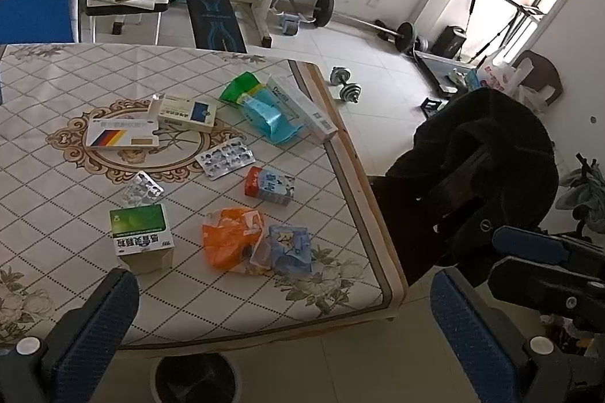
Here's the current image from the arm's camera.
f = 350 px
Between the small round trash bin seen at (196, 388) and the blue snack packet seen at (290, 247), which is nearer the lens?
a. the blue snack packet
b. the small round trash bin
a
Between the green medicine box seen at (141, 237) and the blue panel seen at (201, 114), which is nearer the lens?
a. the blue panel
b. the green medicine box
b
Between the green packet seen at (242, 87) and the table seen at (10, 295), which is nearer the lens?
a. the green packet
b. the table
b
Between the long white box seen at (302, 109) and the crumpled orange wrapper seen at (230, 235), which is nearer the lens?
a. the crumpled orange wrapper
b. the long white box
a
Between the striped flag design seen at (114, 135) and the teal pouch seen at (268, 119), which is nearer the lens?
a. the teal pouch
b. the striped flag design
b
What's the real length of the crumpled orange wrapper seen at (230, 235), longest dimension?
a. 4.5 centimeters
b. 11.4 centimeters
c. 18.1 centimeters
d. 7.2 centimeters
b
